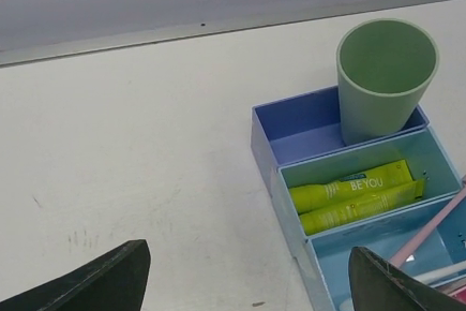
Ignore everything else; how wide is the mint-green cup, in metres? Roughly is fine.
Side to side, the width of the mint-green cup is about 0.08 m.

